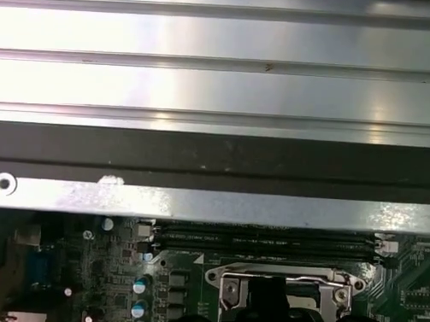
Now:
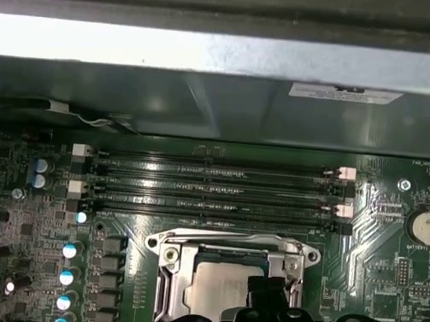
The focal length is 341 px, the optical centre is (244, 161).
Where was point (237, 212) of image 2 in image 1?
[288, 246]
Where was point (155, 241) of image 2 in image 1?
[214, 275]
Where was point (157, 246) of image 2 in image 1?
[217, 279]
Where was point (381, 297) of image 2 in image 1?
[423, 321]
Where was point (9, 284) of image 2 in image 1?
[88, 319]
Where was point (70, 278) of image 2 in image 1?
[141, 311]
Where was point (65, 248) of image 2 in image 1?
[135, 285]
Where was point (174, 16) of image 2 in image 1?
[325, 188]
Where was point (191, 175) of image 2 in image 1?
hidden
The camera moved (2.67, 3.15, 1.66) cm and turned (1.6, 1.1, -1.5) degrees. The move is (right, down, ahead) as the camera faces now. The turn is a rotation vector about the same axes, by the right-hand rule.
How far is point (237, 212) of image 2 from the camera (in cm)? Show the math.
Match in image 1: (288, 246)
Lens distortion: small
Corrected for the turn = (288, 246) rotated by (-1.6, -1.1, 1.5) degrees = (279, 257)
Shift in y = 257 - 212 = 45 px
Pixels from centre = 257 - 161 = 96 px
Depth = (focal length * move down - pixels from centre * move ahead) / shift = (341 * 3.15 - 96 * 1.66) / 45 = (1074.15 - 159.36) / 45 = 914.79 / 45 = 20.3 cm
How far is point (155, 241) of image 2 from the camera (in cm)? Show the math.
Match in image 1: (214, 275)
Lens distortion: small
Corrected for the turn = (214, 275) rotated by (-1.6, -1.1, 1.5) degrees = (204, 285)
Shift in x = 204 - 155 = 49 px
Pixels from centre = 204 - 244 = -40 px
Depth = (focal length * move right - pixels from centre * move ahead) / shift = (341 * 2.67 - (-40) * 1.66) / 49 = (910.47 - (-66.4)) / 49 = 976.87 / 49 = 19.9 cm
